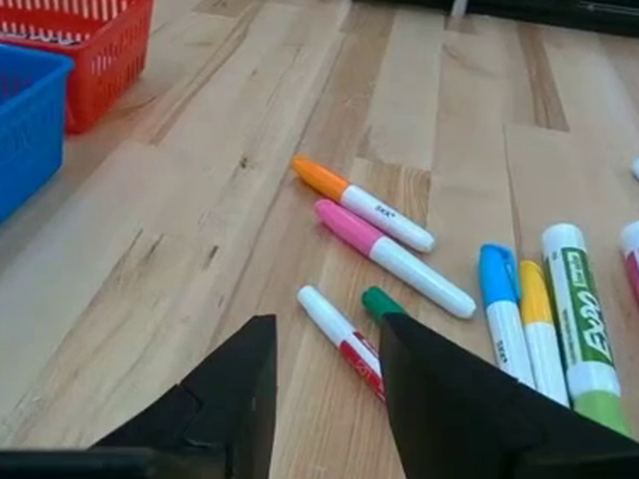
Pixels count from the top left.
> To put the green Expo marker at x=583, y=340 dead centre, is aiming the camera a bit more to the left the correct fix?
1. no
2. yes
1.
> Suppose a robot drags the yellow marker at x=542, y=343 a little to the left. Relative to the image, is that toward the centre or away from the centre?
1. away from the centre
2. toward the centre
2.
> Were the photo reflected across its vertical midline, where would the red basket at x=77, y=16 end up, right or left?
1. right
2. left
1.
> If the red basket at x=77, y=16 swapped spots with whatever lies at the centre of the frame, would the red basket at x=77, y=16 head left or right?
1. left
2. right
2.
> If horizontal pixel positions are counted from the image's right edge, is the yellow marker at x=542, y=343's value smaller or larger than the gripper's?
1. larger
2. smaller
2.
